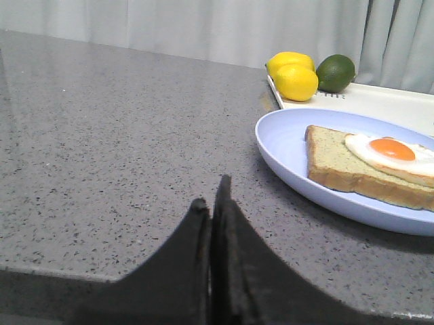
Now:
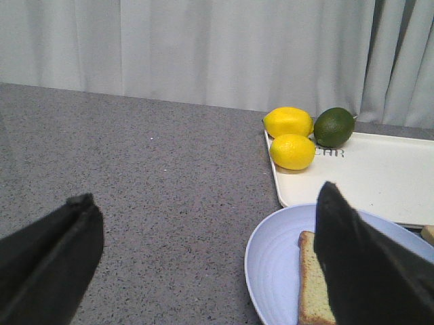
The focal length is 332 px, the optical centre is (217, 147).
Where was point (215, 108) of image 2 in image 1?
[218, 64]
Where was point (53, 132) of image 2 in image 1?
[59, 63]
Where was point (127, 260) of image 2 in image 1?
[137, 137]
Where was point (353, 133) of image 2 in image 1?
[353, 84]
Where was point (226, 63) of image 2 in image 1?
[230, 19]
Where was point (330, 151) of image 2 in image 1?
[331, 94]
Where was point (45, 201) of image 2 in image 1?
[54, 99]
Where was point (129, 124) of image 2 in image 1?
[134, 65]
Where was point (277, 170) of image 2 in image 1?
[282, 100]
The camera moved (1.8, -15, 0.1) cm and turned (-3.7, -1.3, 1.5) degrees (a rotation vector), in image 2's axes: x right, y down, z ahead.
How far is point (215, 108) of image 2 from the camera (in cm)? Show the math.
Same point in image 1: (218, 64)
Lens distortion: small
Corrected for the turn = (218, 64) rotated by (3.7, 1.3, -1.5) degrees = (223, 41)
Parallax in y = 41 - 108 = -67 px
Pixels from centre = 41 - 147 = -106 px
Depth = (focal length * move down - pixels from centre * move ahead) / parallax = (332 * (-15) - (-106) * 0.1) / (-67) = (-4980 - (-10.6)) / (-67) = -4969.4 / (-67) = 74.2 cm
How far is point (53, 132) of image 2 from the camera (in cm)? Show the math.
Same point in image 1: (59, 63)
Lens distortion: small
Corrected for the turn = (59, 63) rotated by (3.7, 1.3, -1.5) degrees = (63, 45)
Parallax in y = 45 - 132 = -87 px
Pixels from centre = 45 - 147 = -102 px
Depth = (focal length * move down - pixels from centre * move ahead) / parallax = (332 * (-15) - (-102) * 0.1) / (-87) = (-4980 - (-10.2)) / (-87) = -4969.8 / (-87) = 57.1 cm
